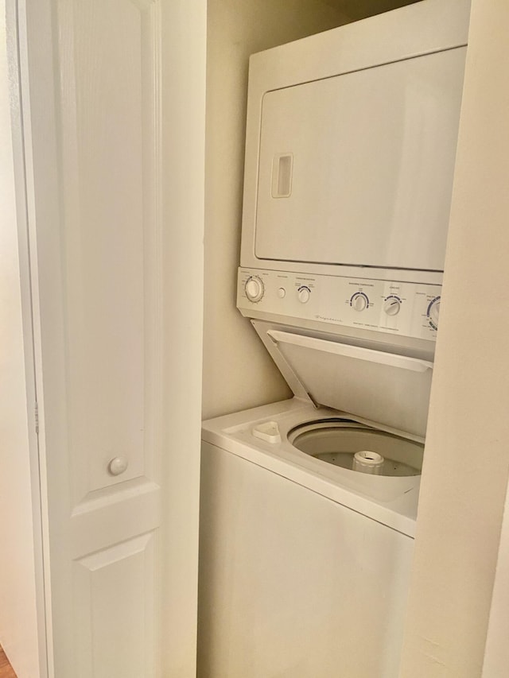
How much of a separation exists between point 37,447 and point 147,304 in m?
0.40

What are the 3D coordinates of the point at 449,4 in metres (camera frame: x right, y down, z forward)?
(0.44, -0.75, 1.11)

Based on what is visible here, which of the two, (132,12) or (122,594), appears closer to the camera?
(132,12)

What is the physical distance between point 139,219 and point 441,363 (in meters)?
0.73

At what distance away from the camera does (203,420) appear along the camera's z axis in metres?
1.67

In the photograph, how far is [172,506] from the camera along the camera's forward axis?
135 centimetres

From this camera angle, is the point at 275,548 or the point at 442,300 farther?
the point at 275,548

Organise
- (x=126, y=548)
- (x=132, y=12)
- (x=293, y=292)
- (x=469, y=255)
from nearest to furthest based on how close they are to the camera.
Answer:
(x=469, y=255)
(x=132, y=12)
(x=126, y=548)
(x=293, y=292)

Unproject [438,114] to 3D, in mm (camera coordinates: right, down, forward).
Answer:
(431, -525, 1153)

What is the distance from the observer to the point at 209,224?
1.64m

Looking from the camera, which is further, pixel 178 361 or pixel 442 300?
pixel 178 361

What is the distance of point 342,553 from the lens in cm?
120

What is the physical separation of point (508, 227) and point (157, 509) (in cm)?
106

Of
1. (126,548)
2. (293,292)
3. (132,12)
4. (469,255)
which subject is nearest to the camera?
(469,255)

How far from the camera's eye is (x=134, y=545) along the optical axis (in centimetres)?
127

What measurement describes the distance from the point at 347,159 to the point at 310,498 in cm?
91

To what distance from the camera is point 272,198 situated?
155 centimetres

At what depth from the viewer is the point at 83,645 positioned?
3.92 feet

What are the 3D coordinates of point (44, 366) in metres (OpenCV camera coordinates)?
(-0.43, 0.06, 1.02)

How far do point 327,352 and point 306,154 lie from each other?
1.94 feet

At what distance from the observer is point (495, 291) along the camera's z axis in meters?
0.71

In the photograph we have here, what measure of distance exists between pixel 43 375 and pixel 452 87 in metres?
1.11

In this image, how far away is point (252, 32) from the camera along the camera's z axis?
162cm
